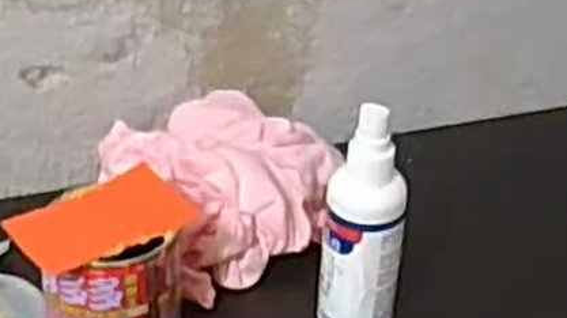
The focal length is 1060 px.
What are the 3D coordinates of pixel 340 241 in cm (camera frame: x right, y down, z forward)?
(2.8, 4.0, 52.1)

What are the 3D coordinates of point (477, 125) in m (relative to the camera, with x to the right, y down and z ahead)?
(0.137, -0.023, 0.741)

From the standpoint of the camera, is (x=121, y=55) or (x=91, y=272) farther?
(x=121, y=55)

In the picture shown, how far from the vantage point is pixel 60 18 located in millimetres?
603

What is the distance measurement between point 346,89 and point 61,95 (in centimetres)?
18.2

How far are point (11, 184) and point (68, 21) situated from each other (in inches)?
4.32

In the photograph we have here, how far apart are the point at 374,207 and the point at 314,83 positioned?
19.6cm

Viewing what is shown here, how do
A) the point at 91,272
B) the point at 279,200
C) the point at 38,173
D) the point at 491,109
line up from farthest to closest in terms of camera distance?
the point at 491,109 → the point at 38,173 → the point at 279,200 → the point at 91,272

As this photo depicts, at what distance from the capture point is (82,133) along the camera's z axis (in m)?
0.645

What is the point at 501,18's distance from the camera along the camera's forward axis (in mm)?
710

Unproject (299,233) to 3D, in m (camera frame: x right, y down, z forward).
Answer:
(0.009, 0.041, 0.588)

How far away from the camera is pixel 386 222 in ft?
1.679

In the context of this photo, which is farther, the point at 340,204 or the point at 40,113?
the point at 40,113

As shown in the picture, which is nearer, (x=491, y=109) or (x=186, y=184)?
(x=186, y=184)

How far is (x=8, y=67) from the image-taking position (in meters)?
0.606

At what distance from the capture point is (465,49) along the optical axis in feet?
2.328

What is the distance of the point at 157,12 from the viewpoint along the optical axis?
0.623 meters

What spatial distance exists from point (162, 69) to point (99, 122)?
1.93 inches

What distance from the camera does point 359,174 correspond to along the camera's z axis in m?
0.506

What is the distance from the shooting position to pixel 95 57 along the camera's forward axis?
2.047 ft

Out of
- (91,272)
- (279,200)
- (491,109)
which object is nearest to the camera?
(91,272)

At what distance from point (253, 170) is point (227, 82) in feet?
0.329

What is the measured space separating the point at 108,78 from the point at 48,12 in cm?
5.5
